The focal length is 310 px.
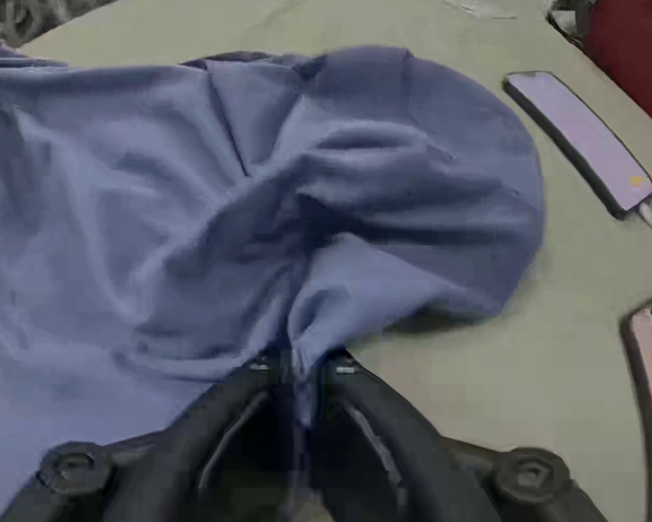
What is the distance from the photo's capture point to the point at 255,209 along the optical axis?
0.12m

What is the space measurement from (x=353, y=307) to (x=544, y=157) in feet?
0.60

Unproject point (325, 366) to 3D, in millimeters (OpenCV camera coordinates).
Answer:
(0, 34, 96)

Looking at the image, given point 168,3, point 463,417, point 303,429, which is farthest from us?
point 168,3

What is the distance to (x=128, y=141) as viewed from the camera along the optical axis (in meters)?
0.14

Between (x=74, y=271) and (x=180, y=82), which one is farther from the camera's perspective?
(x=180, y=82)

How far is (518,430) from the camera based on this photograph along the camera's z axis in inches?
4.18

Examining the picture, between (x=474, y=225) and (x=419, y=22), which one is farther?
(x=419, y=22)

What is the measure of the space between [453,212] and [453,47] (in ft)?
0.81

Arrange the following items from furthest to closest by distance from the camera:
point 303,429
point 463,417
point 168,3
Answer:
1. point 168,3
2. point 463,417
3. point 303,429

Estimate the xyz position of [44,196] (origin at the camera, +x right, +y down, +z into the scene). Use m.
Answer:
(-0.166, -0.030, 0.128)

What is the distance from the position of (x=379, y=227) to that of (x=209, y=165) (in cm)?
8.9

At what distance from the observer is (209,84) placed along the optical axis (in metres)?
0.15

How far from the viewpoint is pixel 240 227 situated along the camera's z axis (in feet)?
0.39

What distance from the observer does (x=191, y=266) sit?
11.2cm

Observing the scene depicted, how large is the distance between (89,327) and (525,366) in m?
0.20

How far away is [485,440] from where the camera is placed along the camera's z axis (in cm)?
10.7

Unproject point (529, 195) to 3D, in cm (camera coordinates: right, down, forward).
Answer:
(9.4, -2.7, 12.0)

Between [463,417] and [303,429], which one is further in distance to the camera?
[463,417]

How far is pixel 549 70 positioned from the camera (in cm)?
23.2

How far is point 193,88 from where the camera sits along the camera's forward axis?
0.492 feet

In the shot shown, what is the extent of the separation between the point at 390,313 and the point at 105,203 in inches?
5.51

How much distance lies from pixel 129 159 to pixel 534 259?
0.23 m
